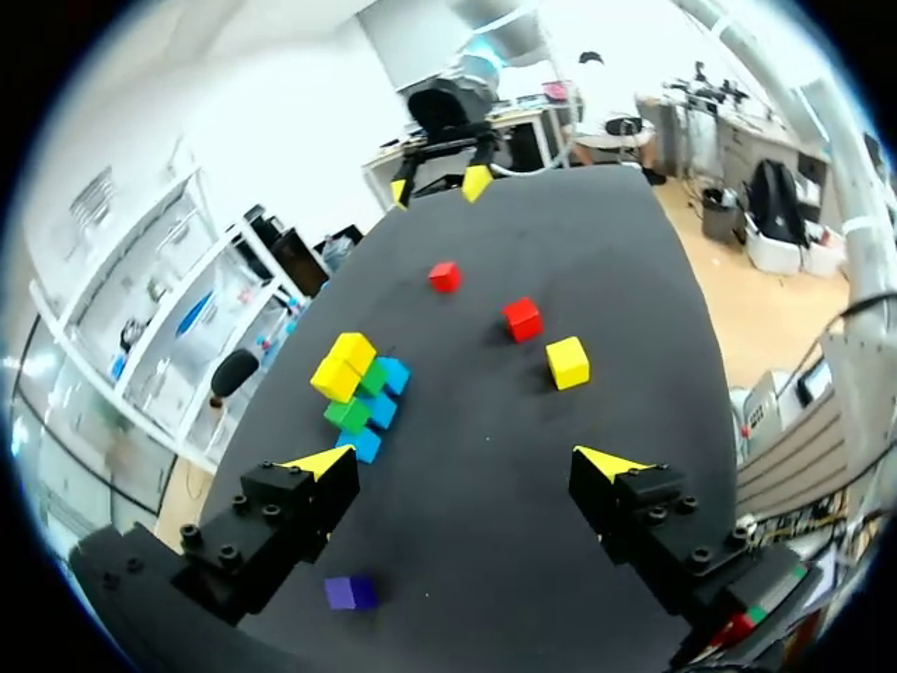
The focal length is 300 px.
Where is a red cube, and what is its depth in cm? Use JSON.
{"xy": [523, 320], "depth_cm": 29.1}
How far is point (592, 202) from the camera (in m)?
0.451
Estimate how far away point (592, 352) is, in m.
0.271
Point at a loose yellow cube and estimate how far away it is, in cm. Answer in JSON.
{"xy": [569, 361], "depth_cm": 23.9}
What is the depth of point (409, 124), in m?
2.647
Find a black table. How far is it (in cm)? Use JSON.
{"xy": [615, 253], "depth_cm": 34.7}
